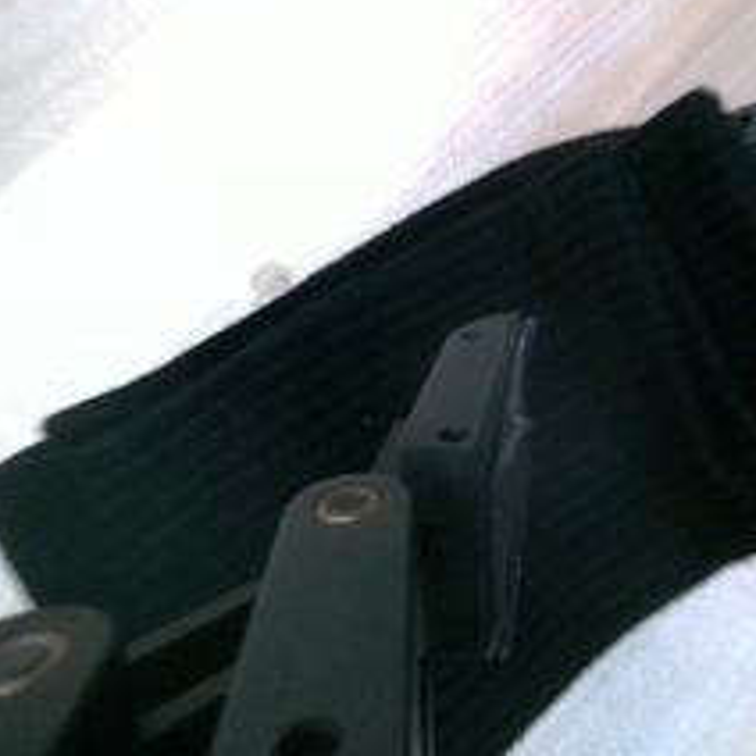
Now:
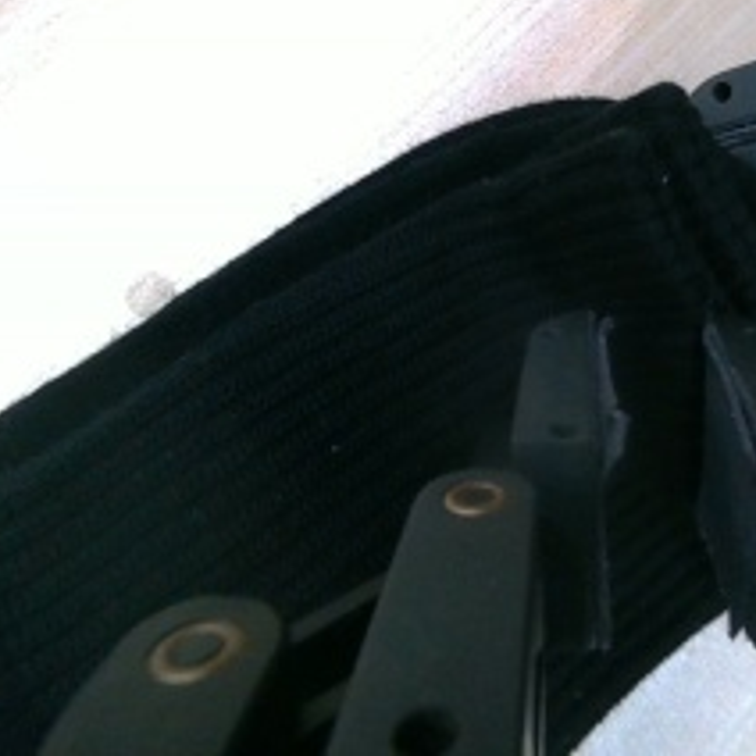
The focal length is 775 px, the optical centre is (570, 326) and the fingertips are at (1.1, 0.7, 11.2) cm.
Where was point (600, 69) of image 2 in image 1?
[631, 110]
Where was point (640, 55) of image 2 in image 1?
[664, 99]
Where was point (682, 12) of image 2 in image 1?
[696, 68]
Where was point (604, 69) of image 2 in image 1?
[634, 110]
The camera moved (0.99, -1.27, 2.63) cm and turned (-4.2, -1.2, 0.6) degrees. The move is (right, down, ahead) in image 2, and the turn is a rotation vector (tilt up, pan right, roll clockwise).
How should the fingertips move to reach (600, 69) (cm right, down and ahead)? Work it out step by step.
Same point in image 1: (631, 110)
Lens distortion: small
Without the rotation = (631, 110) rotated by (4.2, 1.2, -0.6) degrees = (646, 46)
Shift in x = 646 - 600 = 46 px
Pixels from centre = 646 - 570 = 76 px
Depth = (focal length · move right - pixels from centre · move ahead) / shift = (775 · 0.99 - 76 · 2.63) / 46 = (767.25 - 199.88) / 46 = 567.37 / 46 = 12.3 cm
Right of the camera = (x - centre x) · depth / focal length = (600 - 570) · 12.3 / 775 = 0.5 cm
Down from the camera = (y - centre y) · depth / focal length = (69 - 326) · 12.3 / 775 = -4.1 cm
From the fingertips = (right, down, depth) - fingertips = (0.5, -4.1, 12.3) - (1.1, 0.7, 11.2) = (-0.6, -4.8, 1.1) cm
Is that point where the fingertips would close? no
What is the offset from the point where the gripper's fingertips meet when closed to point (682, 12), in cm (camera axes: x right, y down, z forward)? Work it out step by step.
Same point in image 1: (696, 68)
Lens distortion: small
Without the rotation = (696, 68) rotated by (4.2, 1.2, -0.6) degrees = (713, 1)
Shift in x = 713 - 682 = 31 px
Pixels from centre = 713 - 570 = 143 px
Depth = (focal length · move right - pixels from centre · move ahead) / shift = (775 · 0.99 - 143 · 2.63) / 31 = (767.25 - 376.09) / 31 = 391.16 / 31 = 12.6 cm
Right of the camera = (x - centre x) · depth / focal length = (682 - 570) · 12.6 / 775 = 1.8 cm
Down from the camera = (y - centre y) · depth / focal length = (12 - 326) · 12.6 / 775 = -5.1 cm
From the fingertips = (right, down, depth) - fingertips = (1.8, -5.1, 12.6) - (1.1, 0.7, 11.2) = (0.7, -5.8, 1.4) cm
Is that point where the fingertips would close? no
